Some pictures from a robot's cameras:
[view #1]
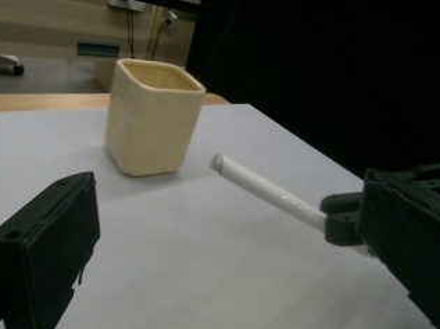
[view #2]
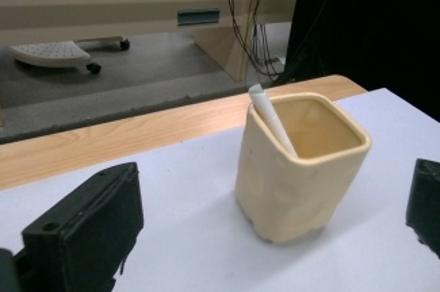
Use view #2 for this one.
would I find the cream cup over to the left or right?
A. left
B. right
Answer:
B
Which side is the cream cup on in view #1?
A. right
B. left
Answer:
B
